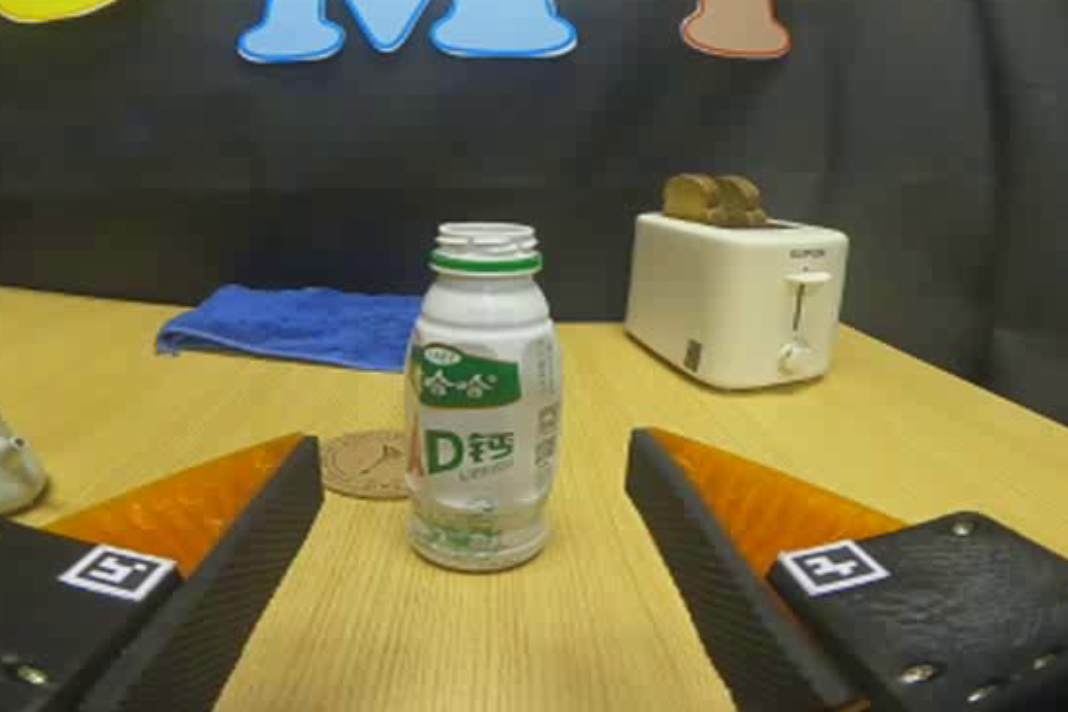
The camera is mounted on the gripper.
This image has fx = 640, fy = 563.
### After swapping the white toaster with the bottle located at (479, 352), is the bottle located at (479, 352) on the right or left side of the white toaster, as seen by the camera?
right

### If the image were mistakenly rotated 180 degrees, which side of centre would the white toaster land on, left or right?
left

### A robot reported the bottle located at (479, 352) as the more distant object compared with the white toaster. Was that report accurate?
no

